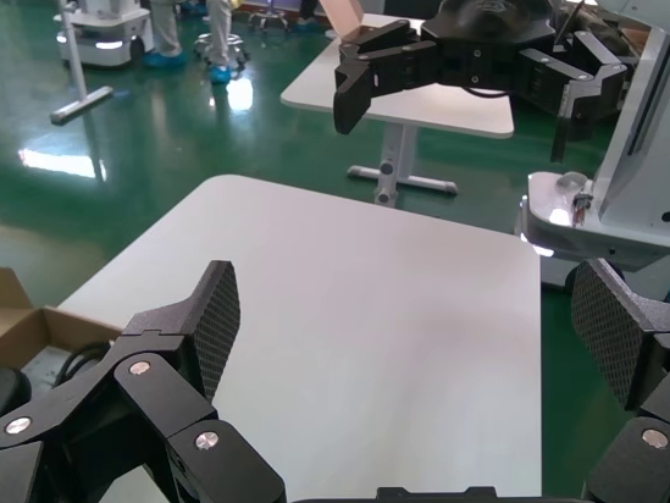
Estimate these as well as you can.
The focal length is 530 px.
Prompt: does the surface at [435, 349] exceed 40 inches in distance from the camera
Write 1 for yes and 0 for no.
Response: 0

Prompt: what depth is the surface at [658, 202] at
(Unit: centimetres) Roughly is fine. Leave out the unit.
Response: 172

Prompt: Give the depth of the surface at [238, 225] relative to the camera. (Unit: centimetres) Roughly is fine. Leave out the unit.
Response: 87

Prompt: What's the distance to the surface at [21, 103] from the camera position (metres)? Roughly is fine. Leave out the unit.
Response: 3.08

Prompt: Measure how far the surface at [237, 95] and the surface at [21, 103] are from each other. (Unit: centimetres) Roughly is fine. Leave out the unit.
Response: 120

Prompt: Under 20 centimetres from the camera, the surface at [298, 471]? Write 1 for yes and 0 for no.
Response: 0

